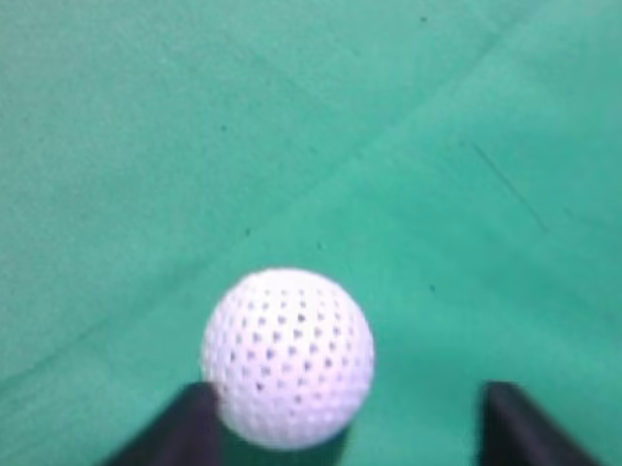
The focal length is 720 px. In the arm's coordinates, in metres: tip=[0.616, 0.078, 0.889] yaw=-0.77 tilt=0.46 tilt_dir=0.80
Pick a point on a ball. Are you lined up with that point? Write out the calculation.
Ball: pixel (288, 358)
Where the gripper would land: (353, 407)
Offset right in the picture ≈ -0.015 m
Offset up in the picture ≈ 0.011 m
Picture right, in the arm's axes = (cos(yaw), sin(yaw)) = (cos(-0.77), sin(-0.77)) = (0.718, -0.696)
Picture up, in the arm's axes = (-sin(yaw), cos(yaw)) = (0.696, 0.718)
Move = offset right × picture right + offset up × picture up = -0.015 × (0.718, -0.696) + 0.011 × (0.696, 0.718) = (-0.003, 0.018) m
New position = tip + move = (0.616, 0.078) + (-0.003, 0.018) = (0.613, 0.096) m
Distance to move = √((-0.003)² + 0.018²) = 0.018 m
Lined up (within 0.02 m)? 0.018 < 0.02, so yes
